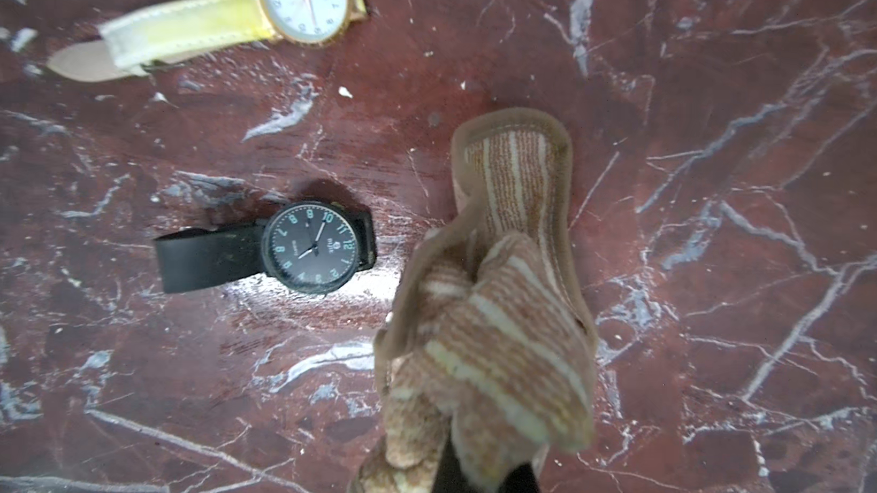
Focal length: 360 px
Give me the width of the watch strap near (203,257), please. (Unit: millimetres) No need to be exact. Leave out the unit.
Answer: 21
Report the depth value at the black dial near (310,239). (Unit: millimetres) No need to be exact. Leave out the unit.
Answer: 157
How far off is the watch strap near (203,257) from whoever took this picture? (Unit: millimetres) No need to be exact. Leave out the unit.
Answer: 142
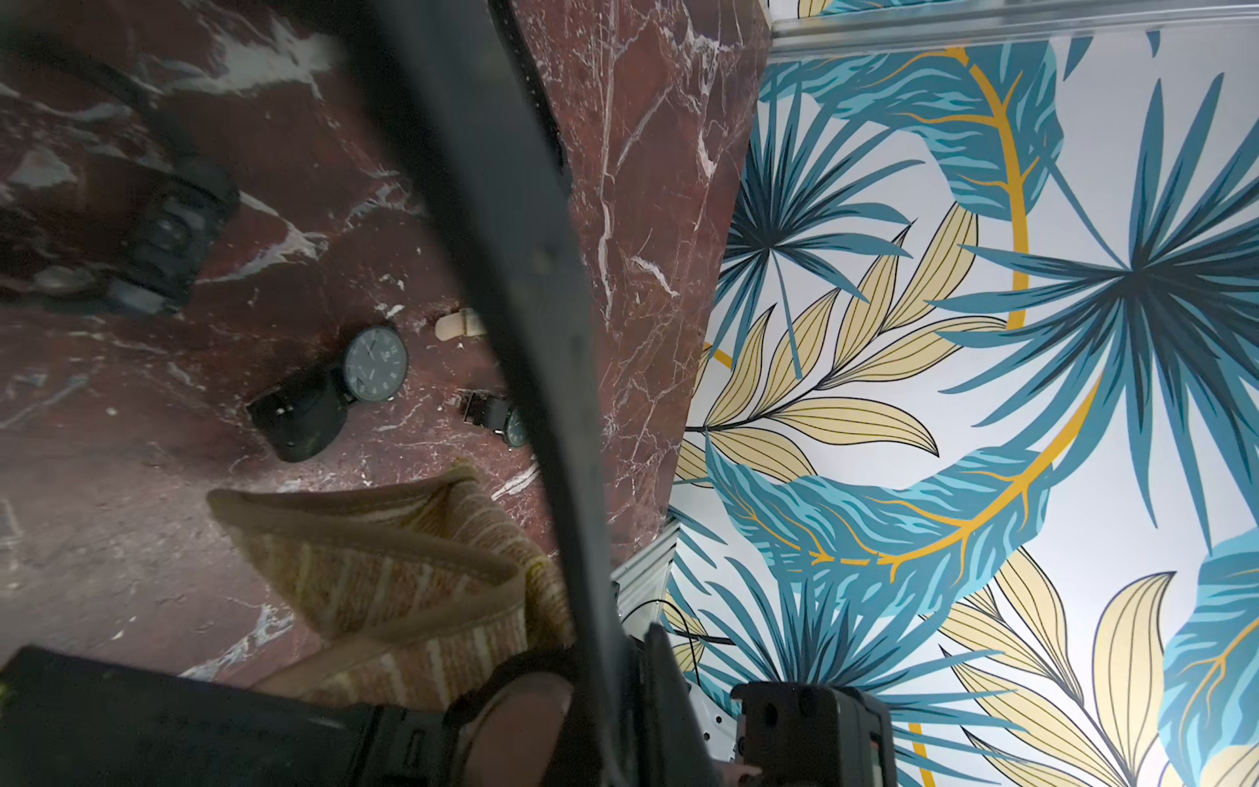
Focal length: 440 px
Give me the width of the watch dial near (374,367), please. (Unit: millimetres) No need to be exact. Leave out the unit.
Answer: 34
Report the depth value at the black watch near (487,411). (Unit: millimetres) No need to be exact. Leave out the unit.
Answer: 304
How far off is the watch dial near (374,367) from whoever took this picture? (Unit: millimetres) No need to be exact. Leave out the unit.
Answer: 240
